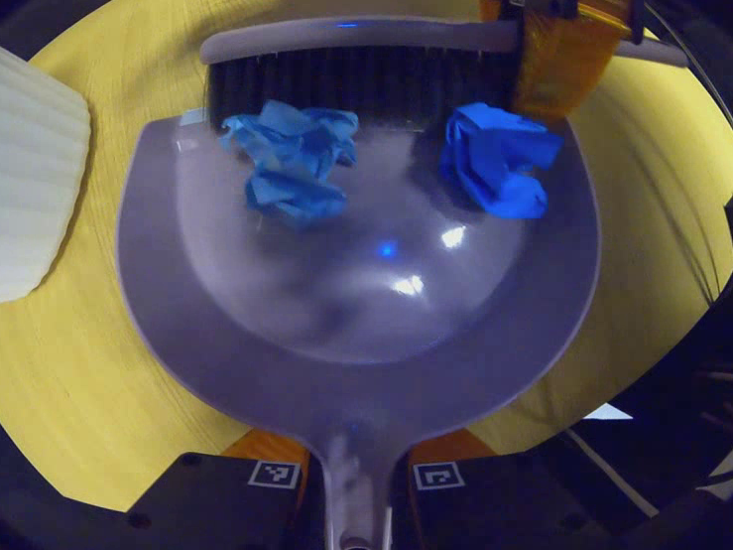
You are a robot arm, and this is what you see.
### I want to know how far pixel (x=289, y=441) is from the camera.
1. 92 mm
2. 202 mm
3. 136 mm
1

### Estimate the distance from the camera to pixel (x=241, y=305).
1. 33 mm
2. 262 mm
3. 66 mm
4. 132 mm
4

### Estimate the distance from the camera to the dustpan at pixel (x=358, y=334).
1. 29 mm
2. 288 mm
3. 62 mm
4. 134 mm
4

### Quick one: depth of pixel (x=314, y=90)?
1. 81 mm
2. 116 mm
2

